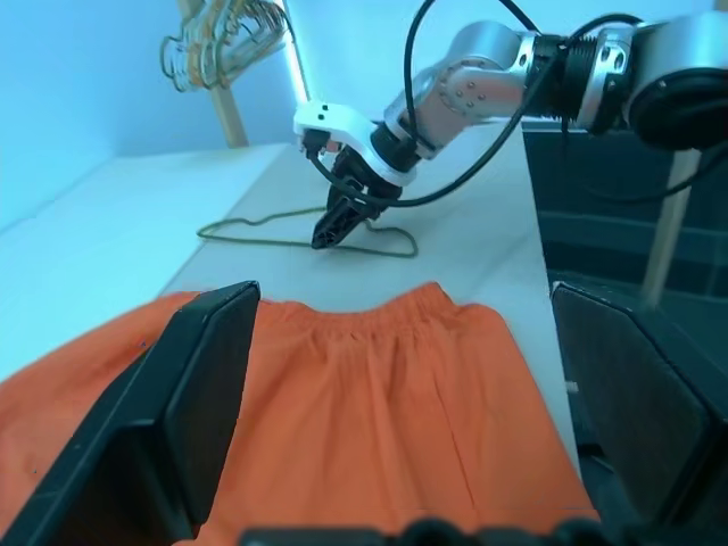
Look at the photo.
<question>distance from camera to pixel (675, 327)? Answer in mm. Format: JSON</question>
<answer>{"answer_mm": 74}</answer>
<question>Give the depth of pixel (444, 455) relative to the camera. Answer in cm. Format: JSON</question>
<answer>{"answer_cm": 26.2}</answer>
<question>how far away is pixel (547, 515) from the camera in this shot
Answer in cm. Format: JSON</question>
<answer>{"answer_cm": 22.3}</answer>
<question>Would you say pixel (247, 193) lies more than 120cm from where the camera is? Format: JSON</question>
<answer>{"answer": false}</answer>
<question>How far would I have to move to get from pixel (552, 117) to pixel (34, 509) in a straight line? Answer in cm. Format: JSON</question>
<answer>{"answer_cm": 37.3}</answer>
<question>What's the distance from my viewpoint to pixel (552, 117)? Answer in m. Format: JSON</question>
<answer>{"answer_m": 0.341}</answer>
